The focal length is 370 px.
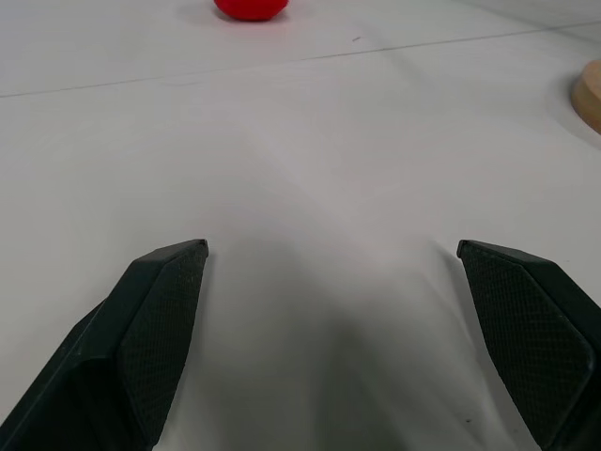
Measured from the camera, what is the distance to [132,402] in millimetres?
60

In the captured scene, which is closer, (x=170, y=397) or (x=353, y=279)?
(x=170, y=397)

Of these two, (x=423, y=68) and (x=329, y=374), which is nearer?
(x=329, y=374)

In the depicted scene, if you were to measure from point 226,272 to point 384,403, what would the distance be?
5.5 cm

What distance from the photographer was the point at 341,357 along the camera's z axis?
0.094 meters

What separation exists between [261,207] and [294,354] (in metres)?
0.055

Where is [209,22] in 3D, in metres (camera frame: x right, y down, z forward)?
(-0.067, -0.151, 0.273)

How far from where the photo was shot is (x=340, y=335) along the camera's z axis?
0.097 m

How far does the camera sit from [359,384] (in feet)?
0.295

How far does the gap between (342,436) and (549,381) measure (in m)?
0.043

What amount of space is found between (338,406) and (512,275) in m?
0.048

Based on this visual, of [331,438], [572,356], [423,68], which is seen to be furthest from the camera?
[423,68]

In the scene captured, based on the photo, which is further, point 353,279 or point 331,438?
point 353,279

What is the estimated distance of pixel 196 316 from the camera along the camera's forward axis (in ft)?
0.326

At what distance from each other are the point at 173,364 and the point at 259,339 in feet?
0.089

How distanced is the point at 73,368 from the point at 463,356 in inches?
3.40

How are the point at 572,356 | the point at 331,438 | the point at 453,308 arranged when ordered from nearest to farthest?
the point at 572,356 < the point at 331,438 < the point at 453,308

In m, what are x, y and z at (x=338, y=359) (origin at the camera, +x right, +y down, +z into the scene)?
(0.010, 0.033, 0.093)

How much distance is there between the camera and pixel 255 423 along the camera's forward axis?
8.2 cm

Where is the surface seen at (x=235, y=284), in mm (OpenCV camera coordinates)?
(-19, 17, 107)

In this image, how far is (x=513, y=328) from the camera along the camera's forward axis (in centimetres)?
7.4

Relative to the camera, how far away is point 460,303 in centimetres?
10.5

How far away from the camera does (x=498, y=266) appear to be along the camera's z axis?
0.271 feet
